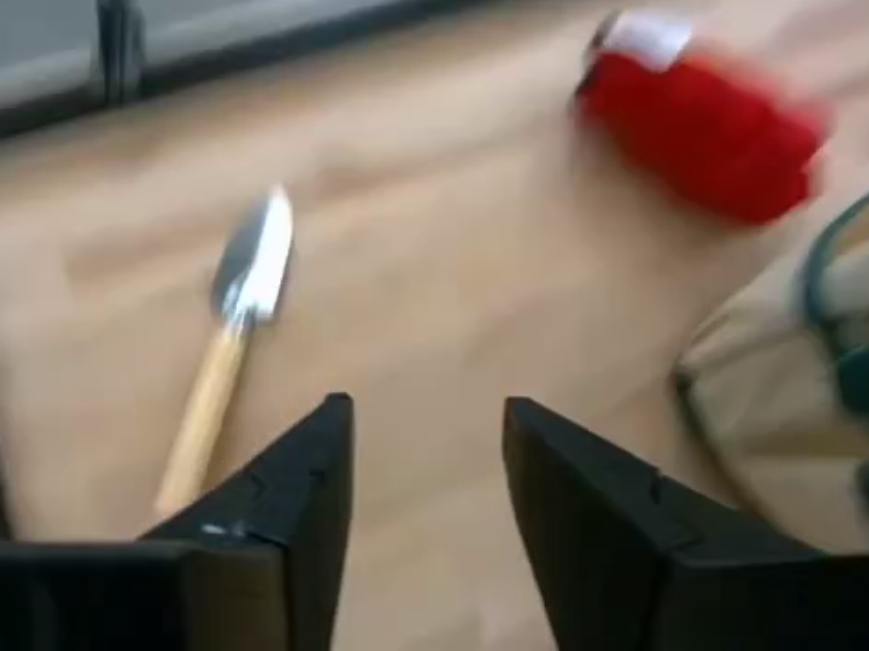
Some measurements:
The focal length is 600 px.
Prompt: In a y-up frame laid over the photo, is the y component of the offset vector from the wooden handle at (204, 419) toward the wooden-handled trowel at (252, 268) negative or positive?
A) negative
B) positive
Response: B) positive

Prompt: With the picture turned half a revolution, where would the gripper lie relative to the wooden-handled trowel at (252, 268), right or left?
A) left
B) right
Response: A) left

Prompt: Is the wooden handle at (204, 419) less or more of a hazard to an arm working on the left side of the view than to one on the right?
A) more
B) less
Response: A) more

